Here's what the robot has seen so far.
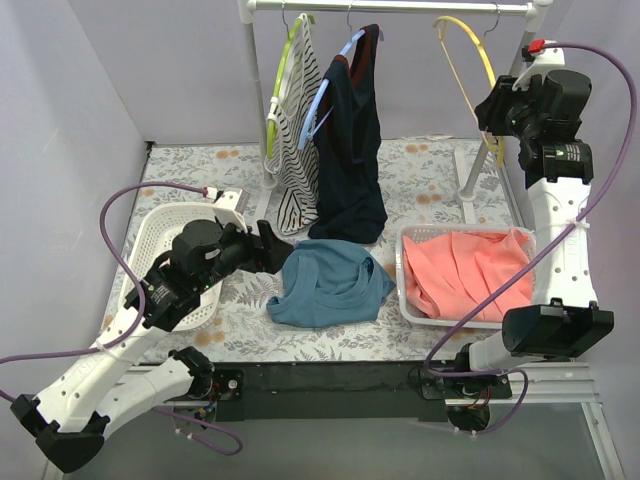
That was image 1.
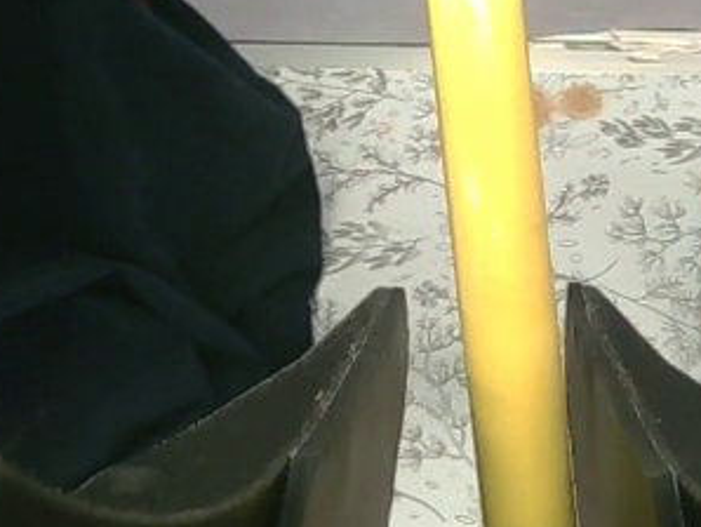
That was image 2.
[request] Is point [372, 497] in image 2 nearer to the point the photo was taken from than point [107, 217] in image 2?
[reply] yes
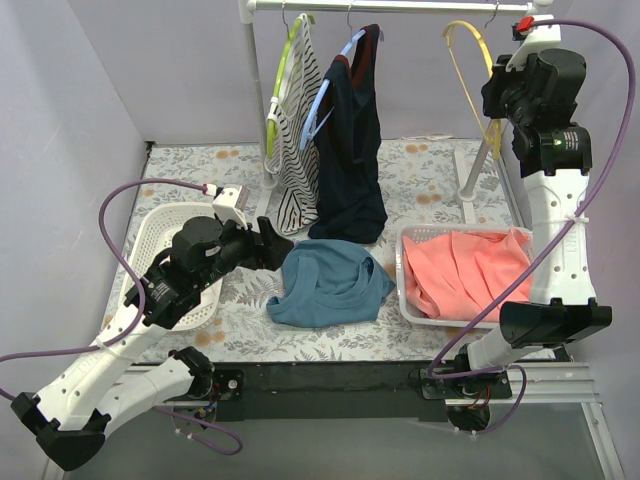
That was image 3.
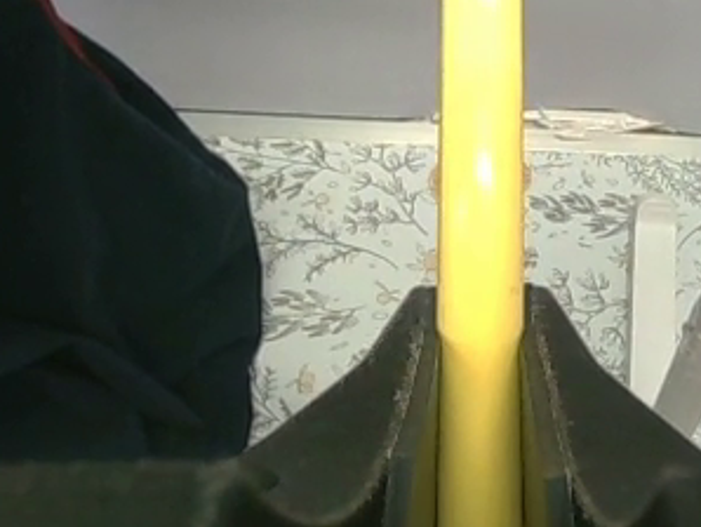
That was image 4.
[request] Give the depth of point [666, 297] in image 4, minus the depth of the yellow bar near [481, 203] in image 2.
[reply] 478 mm
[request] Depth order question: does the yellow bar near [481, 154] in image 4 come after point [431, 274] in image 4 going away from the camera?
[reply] no
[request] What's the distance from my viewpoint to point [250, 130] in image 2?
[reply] 499 mm
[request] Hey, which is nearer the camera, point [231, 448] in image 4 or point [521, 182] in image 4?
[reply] point [521, 182] in image 4
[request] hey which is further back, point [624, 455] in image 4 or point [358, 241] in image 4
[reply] point [358, 241] in image 4
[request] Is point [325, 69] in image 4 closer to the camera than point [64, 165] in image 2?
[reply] no
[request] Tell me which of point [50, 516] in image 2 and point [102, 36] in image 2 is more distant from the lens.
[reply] point [102, 36] in image 2
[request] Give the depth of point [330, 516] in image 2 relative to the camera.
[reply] 86 mm
